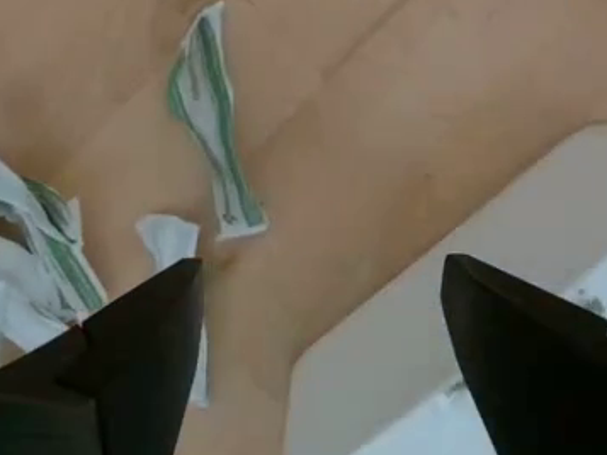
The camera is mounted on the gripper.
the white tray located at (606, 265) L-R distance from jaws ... right by 3.0 inches
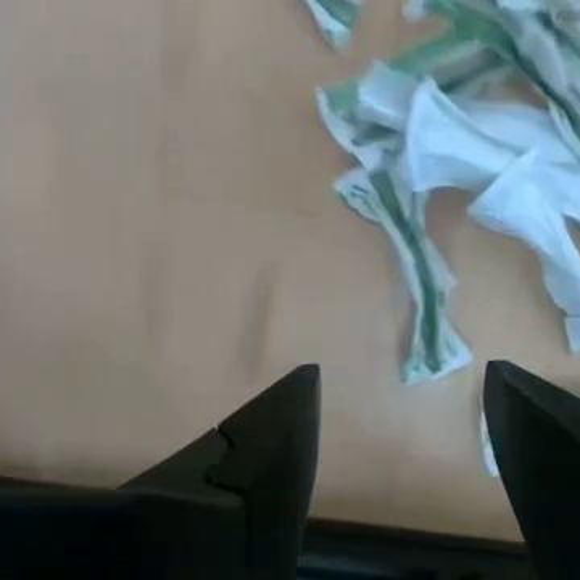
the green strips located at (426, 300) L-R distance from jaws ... right by 0.6 inches
